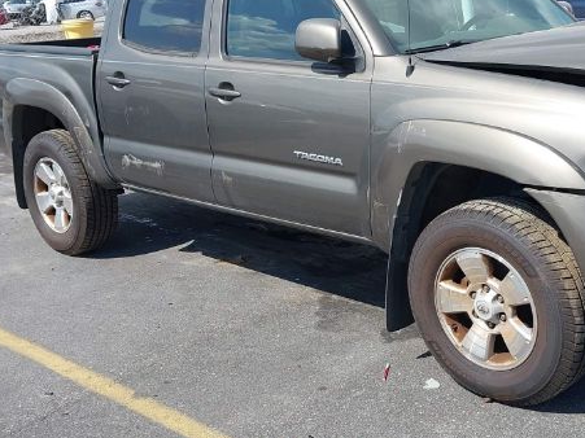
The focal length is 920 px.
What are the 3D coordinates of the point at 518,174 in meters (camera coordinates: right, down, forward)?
(0.85, -0.17, 3.42)

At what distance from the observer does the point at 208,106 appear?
4.85 metres

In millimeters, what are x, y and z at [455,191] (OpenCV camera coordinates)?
(719, -123, 4015)

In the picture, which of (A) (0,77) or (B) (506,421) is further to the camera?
(A) (0,77)

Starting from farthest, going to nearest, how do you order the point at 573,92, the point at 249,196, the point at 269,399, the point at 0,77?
the point at 0,77
the point at 249,196
the point at 269,399
the point at 573,92

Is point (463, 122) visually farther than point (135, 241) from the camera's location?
No

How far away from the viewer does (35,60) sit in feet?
20.2

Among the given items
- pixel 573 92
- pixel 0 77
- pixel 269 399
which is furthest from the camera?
pixel 0 77

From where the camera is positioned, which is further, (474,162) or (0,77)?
(0,77)

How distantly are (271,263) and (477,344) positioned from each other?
2284 millimetres

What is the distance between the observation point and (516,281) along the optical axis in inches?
140

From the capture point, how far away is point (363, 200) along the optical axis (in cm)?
416

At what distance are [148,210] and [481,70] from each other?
411cm

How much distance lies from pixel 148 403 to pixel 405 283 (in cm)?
123

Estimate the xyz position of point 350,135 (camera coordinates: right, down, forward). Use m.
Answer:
(0.26, -0.38, 4.16)

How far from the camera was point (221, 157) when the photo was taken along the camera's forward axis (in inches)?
192

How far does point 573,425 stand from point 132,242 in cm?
374

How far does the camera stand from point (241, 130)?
4.69 m

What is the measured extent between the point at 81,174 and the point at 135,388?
2023 millimetres

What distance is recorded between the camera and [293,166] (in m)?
4.49

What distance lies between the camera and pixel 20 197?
6.54m

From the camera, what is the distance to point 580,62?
11.2 ft

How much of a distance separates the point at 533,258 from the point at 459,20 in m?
1.63
